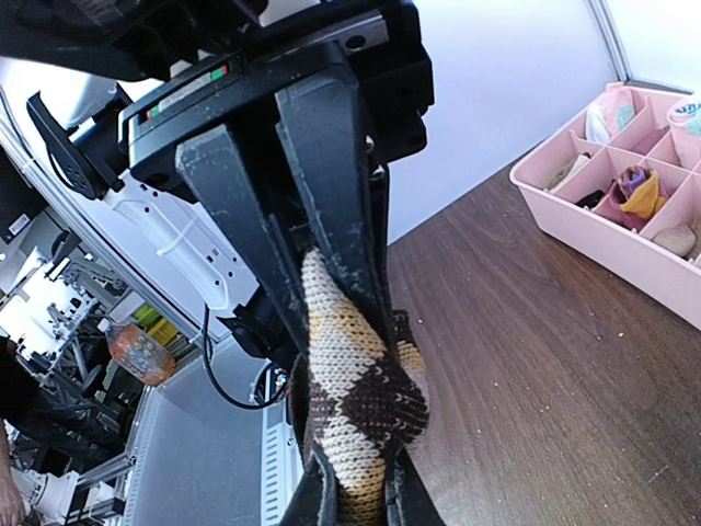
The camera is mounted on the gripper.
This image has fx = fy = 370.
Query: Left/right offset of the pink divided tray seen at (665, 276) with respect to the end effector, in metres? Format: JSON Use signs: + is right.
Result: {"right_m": 0.245}
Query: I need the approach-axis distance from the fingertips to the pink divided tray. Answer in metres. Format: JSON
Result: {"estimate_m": 0.139}
